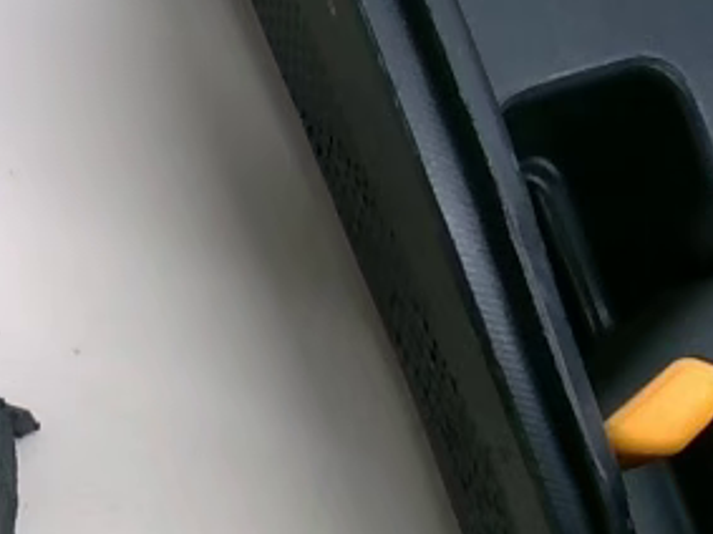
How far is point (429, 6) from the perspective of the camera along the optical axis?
0.266 feet

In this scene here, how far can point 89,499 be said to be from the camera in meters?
0.10

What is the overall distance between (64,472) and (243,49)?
0.05m

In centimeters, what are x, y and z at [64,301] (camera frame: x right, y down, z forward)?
(-3.0, 0.3, 10.1)

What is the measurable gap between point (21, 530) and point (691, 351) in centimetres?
6.8

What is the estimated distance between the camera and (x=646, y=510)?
10.0 centimetres

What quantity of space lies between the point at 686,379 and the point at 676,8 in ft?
0.12

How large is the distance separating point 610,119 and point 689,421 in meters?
0.03

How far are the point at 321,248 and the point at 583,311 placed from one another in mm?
29

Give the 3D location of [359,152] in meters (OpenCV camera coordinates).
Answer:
(0.000, -0.010, 0.092)

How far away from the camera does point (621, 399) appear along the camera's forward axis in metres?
0.09

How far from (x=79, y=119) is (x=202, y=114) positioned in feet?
0.04

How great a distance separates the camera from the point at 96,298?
0.334ft

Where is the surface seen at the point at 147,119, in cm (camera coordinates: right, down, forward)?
(-2.2, -1.6, 10.7)

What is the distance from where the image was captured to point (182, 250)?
106 millimetres

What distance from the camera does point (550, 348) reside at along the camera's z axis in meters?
0.08

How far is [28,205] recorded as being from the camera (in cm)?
10.1

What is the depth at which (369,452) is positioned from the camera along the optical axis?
0.11 m
